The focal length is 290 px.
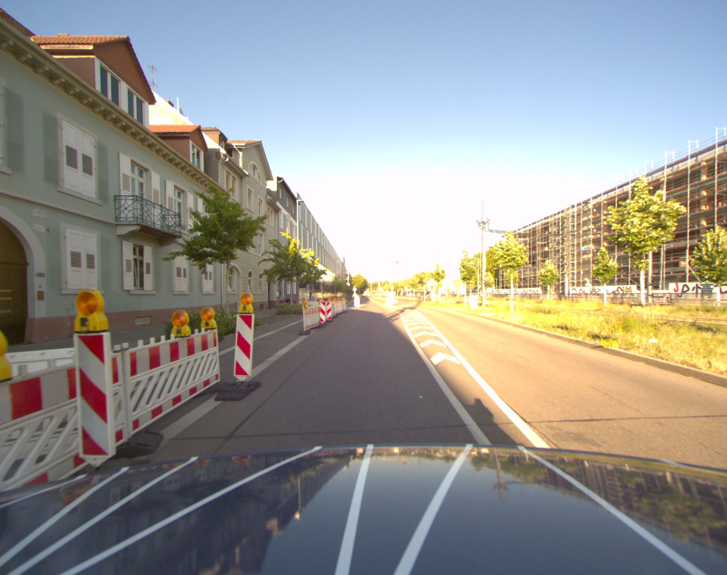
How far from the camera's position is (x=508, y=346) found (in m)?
8.31

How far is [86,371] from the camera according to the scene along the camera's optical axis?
2.37 metres

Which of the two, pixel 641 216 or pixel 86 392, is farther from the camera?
pixel 641 216

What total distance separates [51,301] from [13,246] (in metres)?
1.77

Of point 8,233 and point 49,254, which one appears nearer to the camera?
point 8,233

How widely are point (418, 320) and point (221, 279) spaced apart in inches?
533

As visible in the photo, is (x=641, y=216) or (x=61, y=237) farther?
(x=641, y=216)

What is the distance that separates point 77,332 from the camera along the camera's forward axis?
33.4 ft

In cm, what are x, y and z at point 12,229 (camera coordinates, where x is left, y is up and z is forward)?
(976, 160, 852)

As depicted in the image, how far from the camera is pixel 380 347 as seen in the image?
29.3ft

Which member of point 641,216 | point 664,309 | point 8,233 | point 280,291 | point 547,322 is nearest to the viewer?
point 8,233

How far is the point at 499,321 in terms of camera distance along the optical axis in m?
14.4

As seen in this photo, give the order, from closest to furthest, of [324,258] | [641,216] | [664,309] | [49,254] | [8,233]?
[8,233], [49,254], [641,216], [664,309], [324,258]

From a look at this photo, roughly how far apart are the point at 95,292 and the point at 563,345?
15.7 m

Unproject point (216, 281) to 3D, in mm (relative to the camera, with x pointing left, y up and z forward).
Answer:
(9649, 386, 19668)

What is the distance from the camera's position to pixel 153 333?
40.2ft

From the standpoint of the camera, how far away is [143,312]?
13238 millimetres

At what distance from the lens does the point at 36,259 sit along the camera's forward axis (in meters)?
9.06

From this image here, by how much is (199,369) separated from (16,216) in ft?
28.9

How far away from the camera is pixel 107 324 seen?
446 inches

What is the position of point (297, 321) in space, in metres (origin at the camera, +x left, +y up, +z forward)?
(4.24, -2.24, 19.13)

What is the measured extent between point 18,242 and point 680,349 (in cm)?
1745

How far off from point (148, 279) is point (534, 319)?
1804 centimetres
